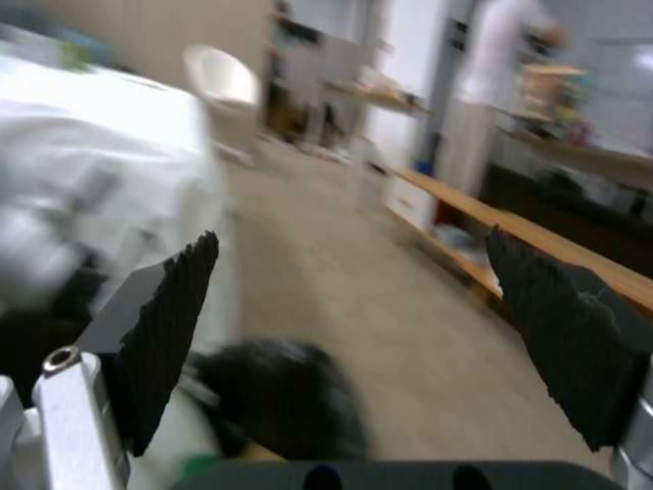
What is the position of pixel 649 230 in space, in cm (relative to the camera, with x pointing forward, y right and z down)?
(135.6, 132.4, -4.2)

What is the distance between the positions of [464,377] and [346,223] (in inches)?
56.45

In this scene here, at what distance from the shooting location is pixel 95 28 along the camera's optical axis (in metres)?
3.352

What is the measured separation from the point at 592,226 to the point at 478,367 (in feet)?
2.544

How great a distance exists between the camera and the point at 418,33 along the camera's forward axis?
13.883 ft

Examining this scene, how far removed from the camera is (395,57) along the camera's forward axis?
4596mm

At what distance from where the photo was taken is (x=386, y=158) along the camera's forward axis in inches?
185.49

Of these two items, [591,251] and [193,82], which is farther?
[193,82]

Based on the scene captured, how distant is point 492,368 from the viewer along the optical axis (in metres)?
1.372

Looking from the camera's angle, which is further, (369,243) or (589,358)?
(369,243)

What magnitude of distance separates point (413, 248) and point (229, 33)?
8.913 ft

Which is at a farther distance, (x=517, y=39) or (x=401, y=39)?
(x=401, y=39)

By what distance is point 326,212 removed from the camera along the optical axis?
2697mm

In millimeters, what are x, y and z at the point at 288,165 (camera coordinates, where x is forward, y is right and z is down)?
(3871, -447, -688)

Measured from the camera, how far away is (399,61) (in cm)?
455.6

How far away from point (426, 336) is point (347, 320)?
35.8 centimetres

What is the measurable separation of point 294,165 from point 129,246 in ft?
11.333

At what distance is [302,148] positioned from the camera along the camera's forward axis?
16.900 ft

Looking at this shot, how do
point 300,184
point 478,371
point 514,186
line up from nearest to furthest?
point 478,371 < point 514,186 < point 300,184

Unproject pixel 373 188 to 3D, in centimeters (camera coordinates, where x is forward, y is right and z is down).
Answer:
(382.4, 54.4, -48.0)

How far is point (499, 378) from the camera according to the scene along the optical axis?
52.32 inches

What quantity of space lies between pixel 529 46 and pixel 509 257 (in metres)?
2.845

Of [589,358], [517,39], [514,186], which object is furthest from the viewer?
[517,39]
